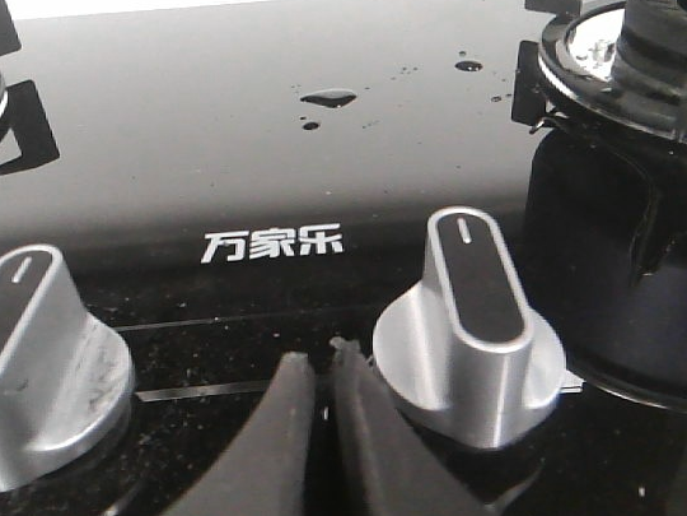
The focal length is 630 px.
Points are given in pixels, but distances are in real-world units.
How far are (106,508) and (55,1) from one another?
47.8 cm

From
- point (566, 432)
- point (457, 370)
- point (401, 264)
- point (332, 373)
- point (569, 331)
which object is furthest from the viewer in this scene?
point (401, 264)

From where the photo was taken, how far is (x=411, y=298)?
0.155 meters

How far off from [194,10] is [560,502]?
0.403 meters

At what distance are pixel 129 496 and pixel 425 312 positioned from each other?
8.0 centimetres

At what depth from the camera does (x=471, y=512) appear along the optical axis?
0.230 feet

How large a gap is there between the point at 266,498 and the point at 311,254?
146mm

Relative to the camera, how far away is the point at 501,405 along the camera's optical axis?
128mm

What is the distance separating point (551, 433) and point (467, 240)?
5.1 centimetres

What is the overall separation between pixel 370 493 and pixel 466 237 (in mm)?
84

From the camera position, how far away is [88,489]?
14.9 centimetres

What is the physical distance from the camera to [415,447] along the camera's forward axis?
0.084 meters

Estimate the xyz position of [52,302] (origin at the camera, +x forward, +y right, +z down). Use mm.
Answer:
(140, -65, 10)

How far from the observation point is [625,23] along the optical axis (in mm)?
294

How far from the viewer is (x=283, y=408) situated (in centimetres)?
9.1

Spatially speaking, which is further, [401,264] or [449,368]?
[401,264]

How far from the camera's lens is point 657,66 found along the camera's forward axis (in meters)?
0.272

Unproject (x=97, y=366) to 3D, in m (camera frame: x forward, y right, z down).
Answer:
(0.149, -0.058, 0.025)

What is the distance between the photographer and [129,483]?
5.88 inches

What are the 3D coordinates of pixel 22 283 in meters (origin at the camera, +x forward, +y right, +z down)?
(0.139, -0.071, 0.006)

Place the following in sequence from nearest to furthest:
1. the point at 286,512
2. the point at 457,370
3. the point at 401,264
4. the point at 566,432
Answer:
1. the point at 286,512
2. the point at 457,370
3. the point at 566,432
4. the point at 401,264

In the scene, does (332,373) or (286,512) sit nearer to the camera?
(286,512)

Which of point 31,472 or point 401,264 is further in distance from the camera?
point 401,264
